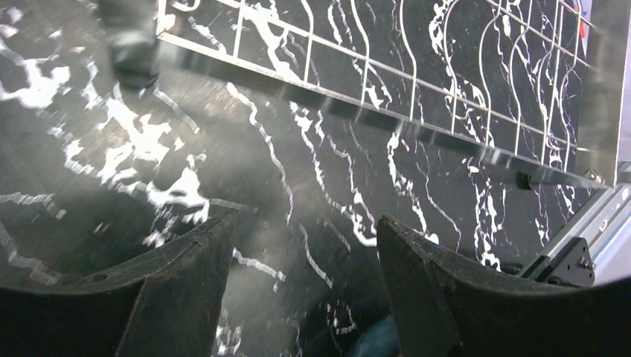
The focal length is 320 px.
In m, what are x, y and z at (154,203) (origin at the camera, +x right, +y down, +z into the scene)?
(-0.087, 0.012, 0.180)

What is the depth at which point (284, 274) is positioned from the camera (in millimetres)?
217

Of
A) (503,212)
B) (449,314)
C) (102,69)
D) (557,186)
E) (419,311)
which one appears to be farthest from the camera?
(557,186)

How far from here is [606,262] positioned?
1.435ft

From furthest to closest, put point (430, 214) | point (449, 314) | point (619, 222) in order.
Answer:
point (619, 222)
point (430, 214)
point (449, 314)

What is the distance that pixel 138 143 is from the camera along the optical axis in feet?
0.577

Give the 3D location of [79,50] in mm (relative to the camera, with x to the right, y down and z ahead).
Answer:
(-118, -67, 163)

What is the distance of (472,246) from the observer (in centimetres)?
30.6

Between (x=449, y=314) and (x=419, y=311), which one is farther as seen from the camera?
(x=419, y=311)

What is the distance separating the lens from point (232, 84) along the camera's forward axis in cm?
19.9

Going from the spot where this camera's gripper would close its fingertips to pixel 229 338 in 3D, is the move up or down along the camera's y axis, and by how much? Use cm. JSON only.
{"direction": "down", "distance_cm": 8.0}

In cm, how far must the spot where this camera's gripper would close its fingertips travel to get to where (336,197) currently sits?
8.9

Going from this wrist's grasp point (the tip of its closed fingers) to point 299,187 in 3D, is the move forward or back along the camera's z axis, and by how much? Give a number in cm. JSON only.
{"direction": "forward", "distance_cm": 7.2}

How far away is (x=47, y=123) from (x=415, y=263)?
18.1 centimetres

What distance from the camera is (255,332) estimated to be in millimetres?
208

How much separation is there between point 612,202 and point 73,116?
0.613 metres

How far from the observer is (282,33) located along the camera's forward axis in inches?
8.41

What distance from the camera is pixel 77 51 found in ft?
0.532

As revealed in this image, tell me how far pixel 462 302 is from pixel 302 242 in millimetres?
159

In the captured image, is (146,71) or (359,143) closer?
(146,71)

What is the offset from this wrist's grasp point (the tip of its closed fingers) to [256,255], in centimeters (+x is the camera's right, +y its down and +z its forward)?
(-3.2, 3.0, 5.9)

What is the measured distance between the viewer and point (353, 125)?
0.241 metres

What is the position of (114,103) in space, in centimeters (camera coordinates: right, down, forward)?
(-10.4, -4.2, 17.0)

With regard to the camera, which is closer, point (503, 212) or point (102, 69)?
point (102, 69)

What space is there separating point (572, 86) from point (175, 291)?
48.9 cm

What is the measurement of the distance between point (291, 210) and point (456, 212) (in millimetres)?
166

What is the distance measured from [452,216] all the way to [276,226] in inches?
6.73
